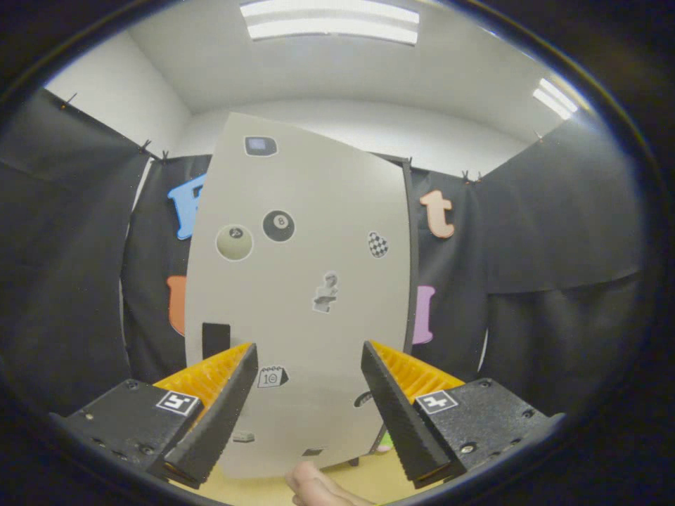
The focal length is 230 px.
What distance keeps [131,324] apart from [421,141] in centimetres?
212.4

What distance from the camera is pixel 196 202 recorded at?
0.87m

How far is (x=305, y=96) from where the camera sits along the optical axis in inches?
59.22

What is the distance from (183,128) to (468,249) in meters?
2.40

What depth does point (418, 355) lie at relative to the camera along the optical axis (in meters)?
0.87

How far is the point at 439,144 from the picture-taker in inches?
55.25

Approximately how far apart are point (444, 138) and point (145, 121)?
7.422ft

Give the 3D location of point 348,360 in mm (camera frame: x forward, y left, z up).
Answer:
(310, -22, -184)

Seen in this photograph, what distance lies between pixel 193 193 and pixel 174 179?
0.621 feet

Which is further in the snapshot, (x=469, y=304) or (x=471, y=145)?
(x=471, y=145)

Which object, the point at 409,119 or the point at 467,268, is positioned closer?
the point at 467,268

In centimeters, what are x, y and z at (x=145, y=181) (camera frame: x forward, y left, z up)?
(83.5, 97.1, 45.2)

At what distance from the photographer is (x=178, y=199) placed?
2.835 ft

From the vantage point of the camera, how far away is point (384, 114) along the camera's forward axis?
146.3cm

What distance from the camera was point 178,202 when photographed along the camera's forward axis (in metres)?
0.86

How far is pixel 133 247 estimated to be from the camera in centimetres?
74.7

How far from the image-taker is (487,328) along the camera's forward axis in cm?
90.1

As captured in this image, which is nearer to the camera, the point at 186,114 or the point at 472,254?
the point at 472,254

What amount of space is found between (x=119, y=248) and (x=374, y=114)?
1.92 m

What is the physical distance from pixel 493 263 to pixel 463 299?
0.845 feet

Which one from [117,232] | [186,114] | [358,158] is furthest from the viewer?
[186,114]

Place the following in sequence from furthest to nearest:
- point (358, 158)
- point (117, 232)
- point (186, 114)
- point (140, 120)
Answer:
point (186, 114) > point (140, 120) > point (117, 232) > point (358, 158)

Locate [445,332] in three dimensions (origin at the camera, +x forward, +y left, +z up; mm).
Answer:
(900, -498, -393)
